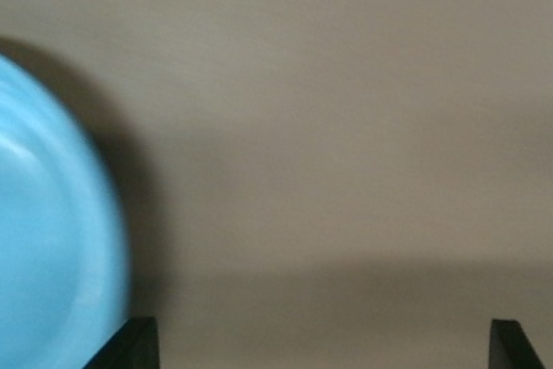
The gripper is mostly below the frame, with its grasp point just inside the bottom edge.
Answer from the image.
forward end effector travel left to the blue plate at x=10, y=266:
9.5 centimetres
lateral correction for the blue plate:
15.1 centimetres to the left
